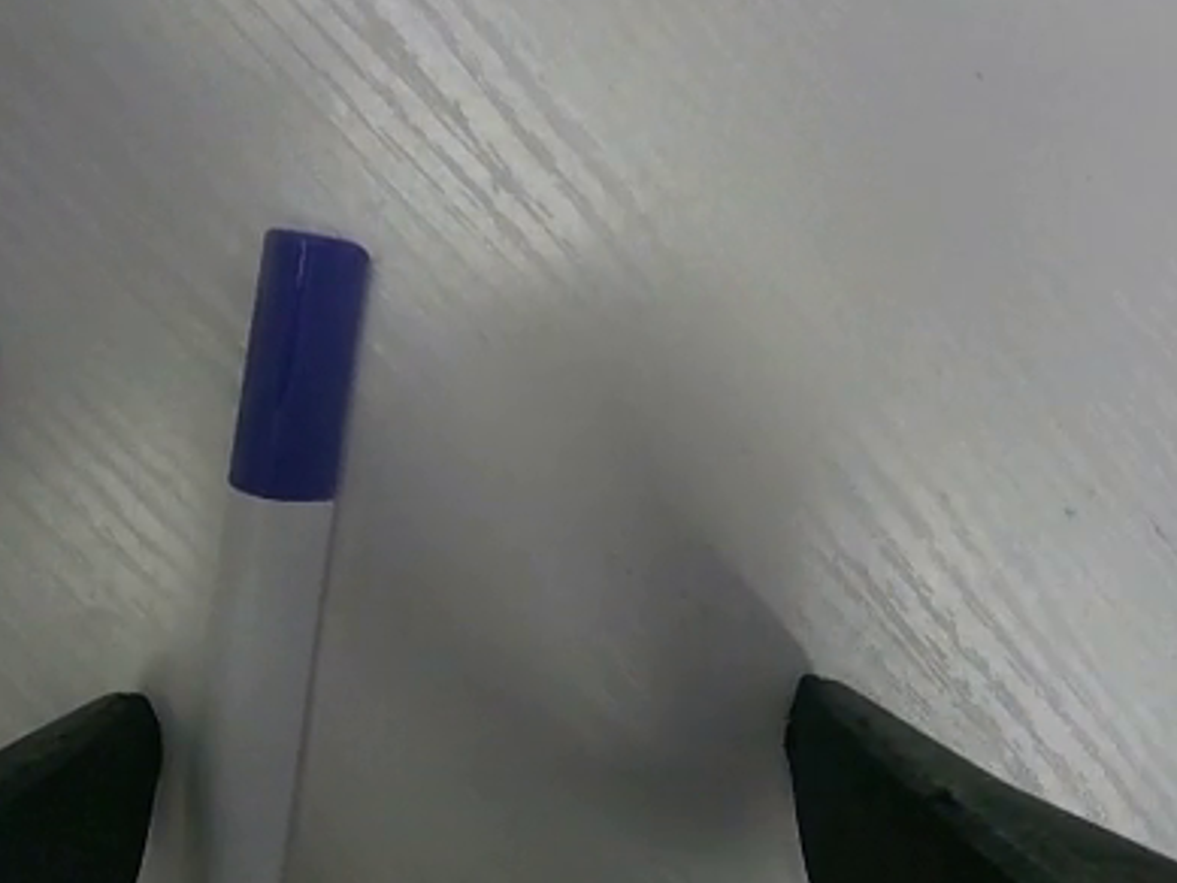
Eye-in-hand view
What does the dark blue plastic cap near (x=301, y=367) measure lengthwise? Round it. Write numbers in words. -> Three centimetres
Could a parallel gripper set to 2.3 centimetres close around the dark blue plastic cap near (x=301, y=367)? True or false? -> True
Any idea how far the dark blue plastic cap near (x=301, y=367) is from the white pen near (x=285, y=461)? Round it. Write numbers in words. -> One centimetre
